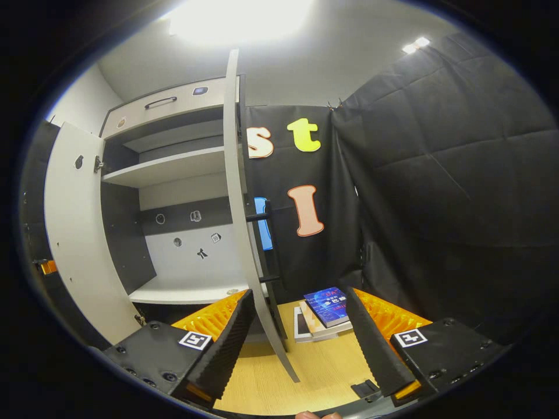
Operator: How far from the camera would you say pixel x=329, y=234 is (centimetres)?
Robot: 109.0 cm
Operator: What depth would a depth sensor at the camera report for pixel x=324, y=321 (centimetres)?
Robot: 55.8 cm
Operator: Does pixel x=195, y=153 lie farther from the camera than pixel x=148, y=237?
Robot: Nope
